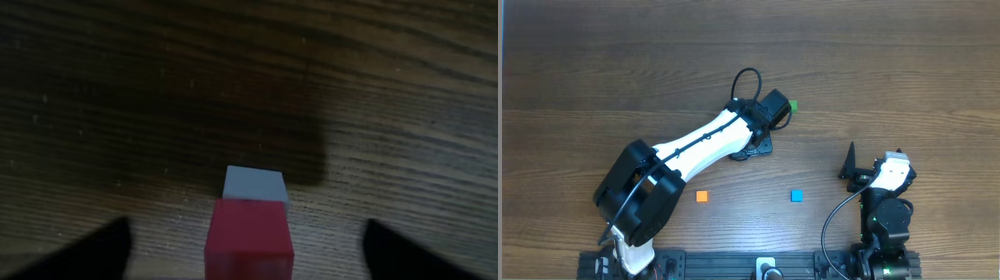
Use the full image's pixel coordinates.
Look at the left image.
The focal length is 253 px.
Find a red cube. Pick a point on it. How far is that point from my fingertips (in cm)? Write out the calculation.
Where the fingertips would meet: at (244, 233), depth ≈ 9.6 cm
Red cube: at (249, 236), depth ≈ 8.4 cm
Ahead = object depth - fingertip depth = 8.4 - 9.6 = -1.2 cm
Right of the fingertips ≈ 0.2 cm
Down from the fingertips ≈ -0.4 cm
Total distance = sqrt(ahead^2 + right^2 + down^2) = sqrt((-1.2)^2 + 0.2^2 + (-0.4)^2) = 1.3 cm
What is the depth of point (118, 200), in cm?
12.5
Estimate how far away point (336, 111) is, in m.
0.111
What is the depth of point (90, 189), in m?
0.124
